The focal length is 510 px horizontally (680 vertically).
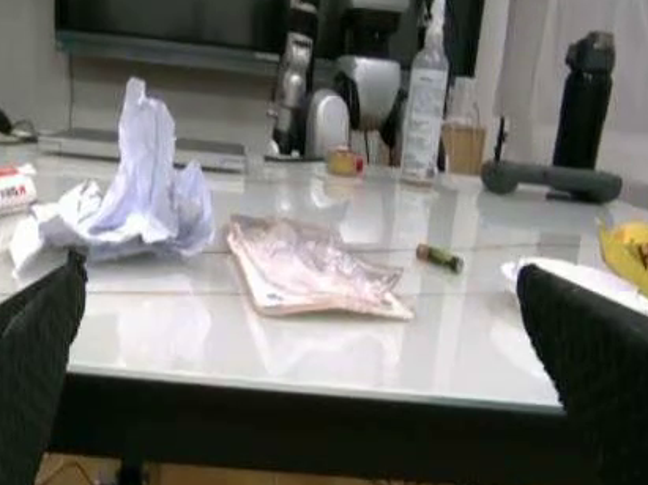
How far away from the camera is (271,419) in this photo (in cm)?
26.2

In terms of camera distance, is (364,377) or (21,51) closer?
(364,377)

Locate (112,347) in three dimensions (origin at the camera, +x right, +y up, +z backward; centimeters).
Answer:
(-11.1, -4.2, -25.6)

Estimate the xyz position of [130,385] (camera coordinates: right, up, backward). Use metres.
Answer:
(-0.097, -0.053, -0.243)

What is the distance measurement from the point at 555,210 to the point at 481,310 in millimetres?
506

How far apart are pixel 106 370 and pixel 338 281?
17.2cm

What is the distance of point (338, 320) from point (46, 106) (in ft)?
8.519

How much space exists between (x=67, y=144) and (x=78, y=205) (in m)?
0.378

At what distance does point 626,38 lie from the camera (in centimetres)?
183.6

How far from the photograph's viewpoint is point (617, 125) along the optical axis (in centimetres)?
183.4

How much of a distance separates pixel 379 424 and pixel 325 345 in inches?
1.90

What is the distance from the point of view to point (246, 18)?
7.958ft

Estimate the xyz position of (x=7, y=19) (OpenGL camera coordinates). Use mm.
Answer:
(-1555, 829, -2344)

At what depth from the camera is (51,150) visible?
711mm

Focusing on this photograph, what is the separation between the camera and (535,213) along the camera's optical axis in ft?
2.582

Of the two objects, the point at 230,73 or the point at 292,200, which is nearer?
the point at 292,200

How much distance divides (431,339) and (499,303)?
102 millimetres

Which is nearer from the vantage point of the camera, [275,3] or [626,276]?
[626,276]

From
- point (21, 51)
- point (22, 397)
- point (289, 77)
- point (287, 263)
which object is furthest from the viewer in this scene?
point (21, 51)

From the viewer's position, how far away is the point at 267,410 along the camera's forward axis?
0.259 metres

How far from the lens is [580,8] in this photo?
2.036 metres

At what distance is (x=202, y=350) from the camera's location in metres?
0.271

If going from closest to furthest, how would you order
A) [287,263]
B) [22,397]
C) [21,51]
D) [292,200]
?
[22,397]
[287,263]
[292,200]
[21,51]
